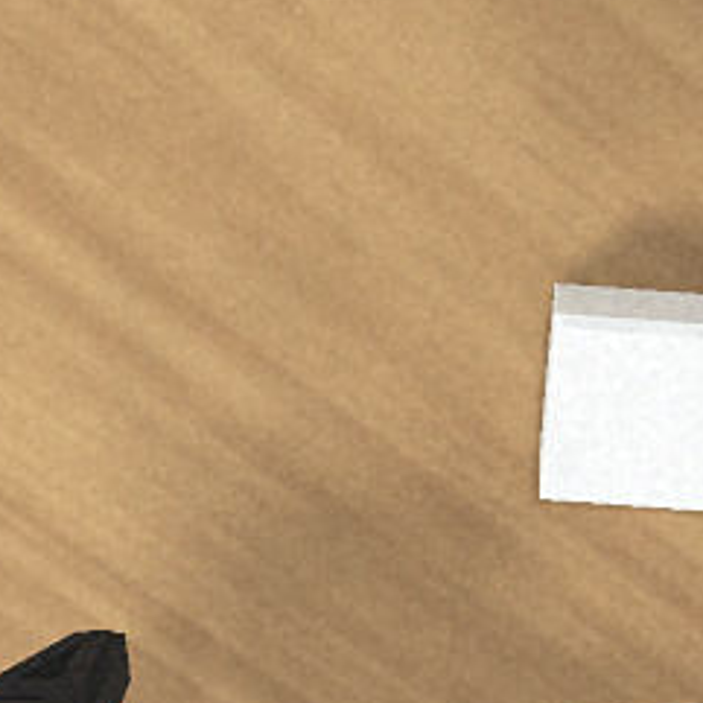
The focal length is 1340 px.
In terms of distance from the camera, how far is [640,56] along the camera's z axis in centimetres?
17.4

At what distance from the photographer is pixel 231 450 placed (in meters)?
0.203

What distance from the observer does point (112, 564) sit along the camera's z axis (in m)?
0.213

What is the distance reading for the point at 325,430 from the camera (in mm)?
200

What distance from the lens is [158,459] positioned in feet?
0.674

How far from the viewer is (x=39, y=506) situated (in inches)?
8.30

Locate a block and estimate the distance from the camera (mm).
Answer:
(669, 398), 176 mm

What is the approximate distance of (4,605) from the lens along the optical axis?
0.218 meters
